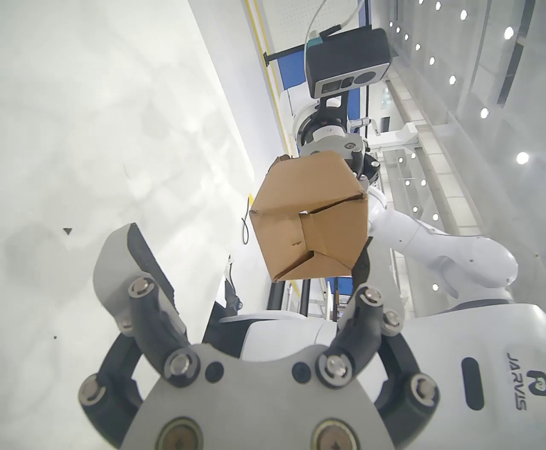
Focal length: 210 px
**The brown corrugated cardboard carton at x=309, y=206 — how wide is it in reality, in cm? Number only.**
8

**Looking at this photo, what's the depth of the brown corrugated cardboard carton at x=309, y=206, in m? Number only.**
0.15

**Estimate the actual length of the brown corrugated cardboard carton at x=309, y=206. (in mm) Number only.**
120

